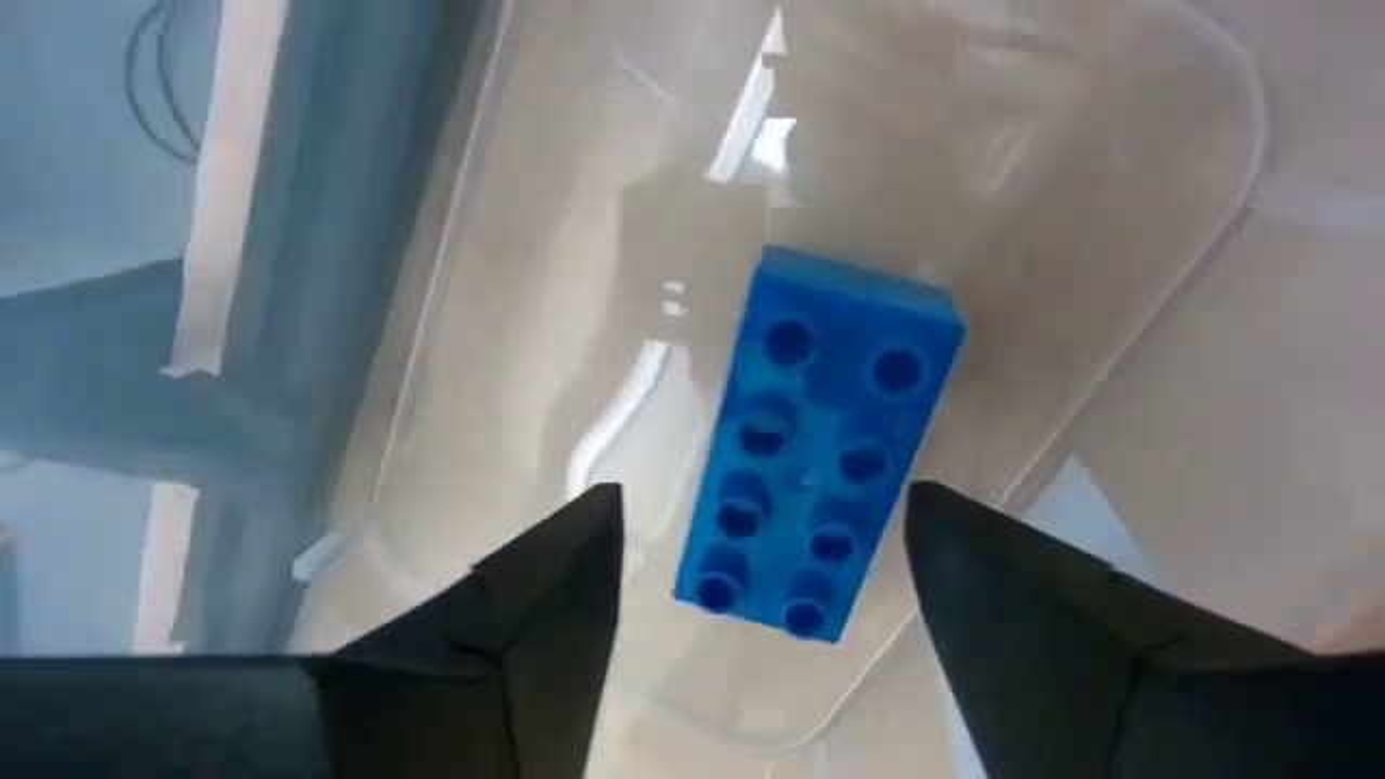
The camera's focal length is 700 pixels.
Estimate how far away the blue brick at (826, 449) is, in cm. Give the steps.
Actual span ≈ 3.0 cm
Endpoints: (718, 418), (905, 473)
Apparent span = sqrt((905 - 718)^2 + (473 - 418)^2) = 195 px
Depth = focal length * actual span / apparent span = 700 * 3.0 / 195 = 10.8 cm
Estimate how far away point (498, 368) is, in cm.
14.6
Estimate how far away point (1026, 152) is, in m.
0.111
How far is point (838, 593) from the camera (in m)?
0.118
